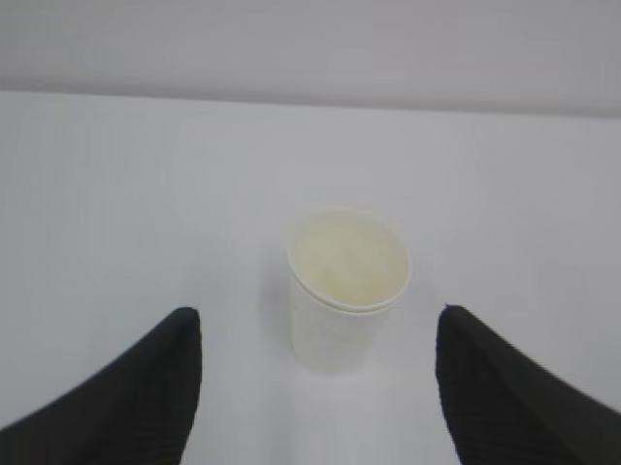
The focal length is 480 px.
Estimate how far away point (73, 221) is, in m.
0.372
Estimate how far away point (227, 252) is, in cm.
36.3
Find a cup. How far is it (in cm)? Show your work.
Location: (347, 261)
Edges: (346, 209), (353, 371)
Span in the image = sqrt((353 - 346)**2 + (371 - 209)**2) = 162 px
Real span ~ 10.2 cm
Depth = focal length * real span / span in the image = 480 * 10.2 / 162 = 30.2 cm
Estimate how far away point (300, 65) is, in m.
0.518
